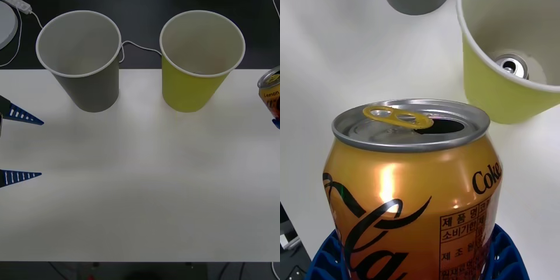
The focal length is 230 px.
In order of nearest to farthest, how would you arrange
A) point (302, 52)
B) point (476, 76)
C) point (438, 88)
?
point (476, 76)
point (438, 88)
point (302, 52)

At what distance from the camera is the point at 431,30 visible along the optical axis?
0.517 meters

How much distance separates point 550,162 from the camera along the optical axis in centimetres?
42.6

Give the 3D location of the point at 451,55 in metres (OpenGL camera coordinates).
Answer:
(0.067, 0.183, -0.499)

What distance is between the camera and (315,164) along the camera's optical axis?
1.560 ft

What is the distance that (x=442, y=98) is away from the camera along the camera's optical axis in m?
0.480

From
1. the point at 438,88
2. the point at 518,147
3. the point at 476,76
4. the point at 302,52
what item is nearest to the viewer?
the point at 476,76

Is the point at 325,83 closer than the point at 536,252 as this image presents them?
No

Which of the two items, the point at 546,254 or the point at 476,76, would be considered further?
the point at 546,254

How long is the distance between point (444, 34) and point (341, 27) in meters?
0.245

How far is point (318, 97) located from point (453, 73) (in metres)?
0.301

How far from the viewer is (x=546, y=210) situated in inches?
16.12

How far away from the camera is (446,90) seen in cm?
48.4

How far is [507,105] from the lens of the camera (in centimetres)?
31.3

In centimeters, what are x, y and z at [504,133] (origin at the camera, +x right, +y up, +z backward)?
(16.5, 1.2, -44.9)

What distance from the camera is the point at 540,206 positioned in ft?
1.354

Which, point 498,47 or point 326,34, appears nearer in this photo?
point 498,47

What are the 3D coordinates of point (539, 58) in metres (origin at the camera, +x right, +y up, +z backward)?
(0.226, 0.155, -0.438)

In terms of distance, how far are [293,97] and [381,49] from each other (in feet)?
0.746

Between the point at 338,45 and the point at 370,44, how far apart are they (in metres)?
0.079

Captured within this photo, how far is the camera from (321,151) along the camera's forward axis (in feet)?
1.578

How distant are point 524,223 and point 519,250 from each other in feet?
0.160

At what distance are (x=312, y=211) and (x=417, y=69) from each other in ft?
1.206
